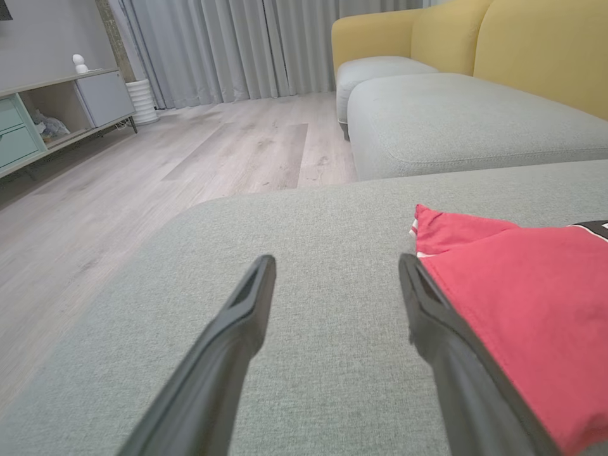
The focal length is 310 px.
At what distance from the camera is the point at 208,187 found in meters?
1.498

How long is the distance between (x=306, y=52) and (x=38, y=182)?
2.621 m

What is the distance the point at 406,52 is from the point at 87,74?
7.619 ft

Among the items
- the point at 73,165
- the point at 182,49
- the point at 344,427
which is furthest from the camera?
the point at 182,49

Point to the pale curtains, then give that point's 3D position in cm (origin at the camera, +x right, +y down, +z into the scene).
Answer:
(216, 45), at (-89.1, -187.1, 330.8)

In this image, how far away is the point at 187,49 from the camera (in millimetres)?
3337

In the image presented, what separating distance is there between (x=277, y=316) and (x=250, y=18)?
367.2cm

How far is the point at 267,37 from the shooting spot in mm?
3247

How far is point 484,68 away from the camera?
1.307m

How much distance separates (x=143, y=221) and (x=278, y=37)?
2.774m

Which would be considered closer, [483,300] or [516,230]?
[483,300]

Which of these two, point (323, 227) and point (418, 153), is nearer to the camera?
point (323, 227)

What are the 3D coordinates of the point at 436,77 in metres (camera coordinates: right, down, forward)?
(0.552, -0.629, 1.255)

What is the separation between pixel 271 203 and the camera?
0.431 metres

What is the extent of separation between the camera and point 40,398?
23.1 centimetres

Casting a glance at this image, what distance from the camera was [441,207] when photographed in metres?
0.334

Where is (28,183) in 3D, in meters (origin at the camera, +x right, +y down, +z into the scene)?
(-1.600, -0.256, 1.916)

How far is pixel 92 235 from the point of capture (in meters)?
1.239
